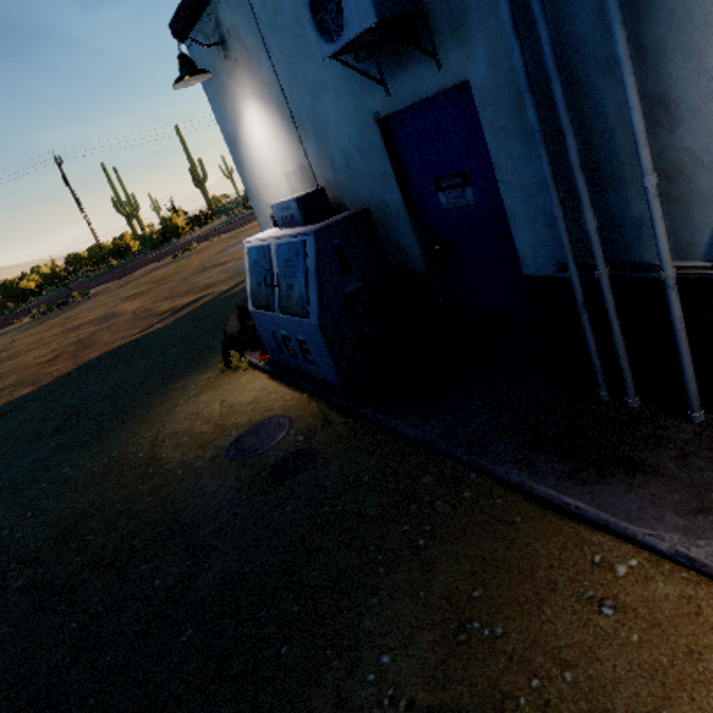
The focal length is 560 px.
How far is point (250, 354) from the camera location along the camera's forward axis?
7.67 m

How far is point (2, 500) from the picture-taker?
6.99 meters

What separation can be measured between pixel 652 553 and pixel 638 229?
65.3 inches

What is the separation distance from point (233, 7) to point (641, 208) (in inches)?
185

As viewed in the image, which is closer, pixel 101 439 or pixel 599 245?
pixel 599 245

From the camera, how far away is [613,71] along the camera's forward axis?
2713 millimetres

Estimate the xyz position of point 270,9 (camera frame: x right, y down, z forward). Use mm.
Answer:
(-796, -3205, 4997)

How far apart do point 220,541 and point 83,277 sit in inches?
1482

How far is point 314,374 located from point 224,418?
1.20 meters

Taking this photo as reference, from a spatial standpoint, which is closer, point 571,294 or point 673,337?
point 673,337

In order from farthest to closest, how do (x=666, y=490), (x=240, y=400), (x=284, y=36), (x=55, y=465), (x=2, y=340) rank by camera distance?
(x=2, y=340)
(x=55, y=465)
(x=240, y=400)
(x=284, y=36)
(x=666, y=490)

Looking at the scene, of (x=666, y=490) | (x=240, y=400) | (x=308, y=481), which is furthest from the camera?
(x=240, y=400)

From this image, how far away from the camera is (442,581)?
2.98 metres

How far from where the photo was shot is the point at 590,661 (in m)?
2.31

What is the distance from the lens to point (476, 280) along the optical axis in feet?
14.9

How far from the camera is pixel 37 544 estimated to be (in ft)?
17.8

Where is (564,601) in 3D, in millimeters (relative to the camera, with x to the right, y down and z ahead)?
(930, 1084, 2588)

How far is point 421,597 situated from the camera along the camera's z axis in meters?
2.94

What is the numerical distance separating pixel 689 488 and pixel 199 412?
524 centimetres

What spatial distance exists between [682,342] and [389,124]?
2768 mm

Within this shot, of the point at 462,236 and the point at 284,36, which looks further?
the point at 284,36

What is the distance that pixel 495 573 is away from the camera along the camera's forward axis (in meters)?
2.91

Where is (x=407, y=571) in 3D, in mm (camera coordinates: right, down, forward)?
(278, 1153, 3136)
